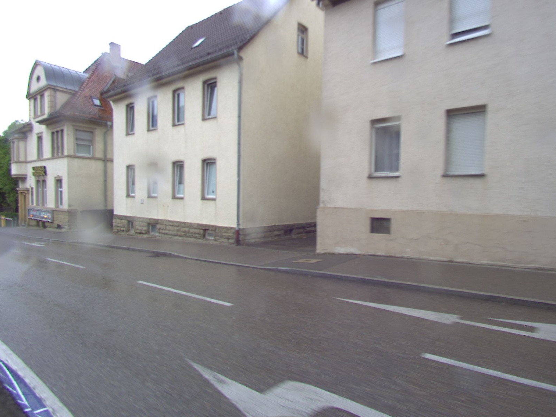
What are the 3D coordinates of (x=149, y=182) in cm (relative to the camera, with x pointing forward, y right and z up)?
(1682, -617, 123)

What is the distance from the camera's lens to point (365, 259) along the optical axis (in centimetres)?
915

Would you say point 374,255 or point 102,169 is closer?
point 374,255

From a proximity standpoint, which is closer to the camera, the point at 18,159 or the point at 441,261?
the point at 441,261

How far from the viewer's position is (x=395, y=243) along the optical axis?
8.75 meters

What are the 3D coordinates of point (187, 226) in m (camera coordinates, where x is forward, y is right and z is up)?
(14.59, -3.77, -0.73)

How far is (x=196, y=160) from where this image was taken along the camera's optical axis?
14197mm

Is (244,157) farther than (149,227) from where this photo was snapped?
No

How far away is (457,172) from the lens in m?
7.95

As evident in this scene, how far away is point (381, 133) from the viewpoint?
9.52 metres

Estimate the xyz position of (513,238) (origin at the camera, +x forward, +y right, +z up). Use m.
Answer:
(7.08, 4.90, -0.61)

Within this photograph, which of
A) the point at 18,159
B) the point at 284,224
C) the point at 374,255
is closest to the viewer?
the point at 374,255

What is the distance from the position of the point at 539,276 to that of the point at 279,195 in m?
9.12

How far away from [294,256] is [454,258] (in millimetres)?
4260

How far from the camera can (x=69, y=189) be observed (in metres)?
23.5

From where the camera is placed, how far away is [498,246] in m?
7.29

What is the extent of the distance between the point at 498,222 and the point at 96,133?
989 inches

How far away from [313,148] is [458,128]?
27.4 ft

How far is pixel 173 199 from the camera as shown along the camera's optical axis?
15.3 m

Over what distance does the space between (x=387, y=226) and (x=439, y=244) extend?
1371 millimetres

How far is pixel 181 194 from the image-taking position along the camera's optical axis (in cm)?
1524

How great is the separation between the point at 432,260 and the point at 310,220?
7980 millimetres

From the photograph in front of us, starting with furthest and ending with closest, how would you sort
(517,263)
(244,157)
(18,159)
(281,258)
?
(18,159), (244,157), (281,258), (517,263)
